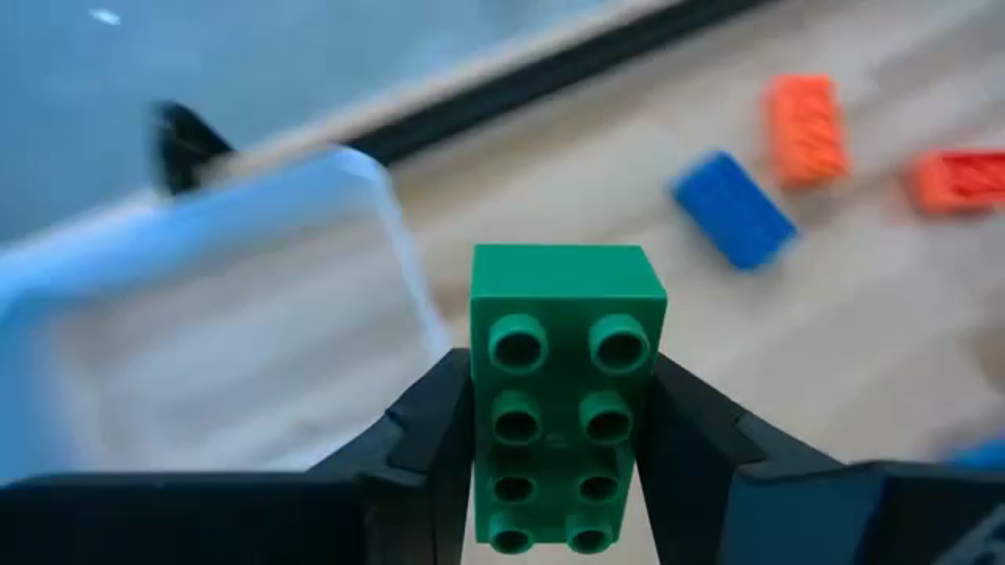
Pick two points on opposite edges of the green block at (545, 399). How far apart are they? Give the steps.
Physical span ≈ 2.9 cm
Edge pixels: (475, 399), (644, 399)
Apparent span = 644 − 475 = 169 px
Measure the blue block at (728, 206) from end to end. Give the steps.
Physical span ≈ 6.5 cm
Edge pixels: (694, 168), (773, 256)
Apparent span = √((773 − 694)² + (256 − 168)²) = 118 px
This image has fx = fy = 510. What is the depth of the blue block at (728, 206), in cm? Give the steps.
Depth = focal length × physical span / apparent span = 510 × 6.5 / 118 = 28.1 cm
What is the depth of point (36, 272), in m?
0.224
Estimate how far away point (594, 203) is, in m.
0.296
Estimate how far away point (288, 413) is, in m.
0.264
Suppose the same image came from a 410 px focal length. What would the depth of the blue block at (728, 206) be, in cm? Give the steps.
Depth = focal length × physical span / apparent span = 410 × 6.5 / 118 = 22.6 cm
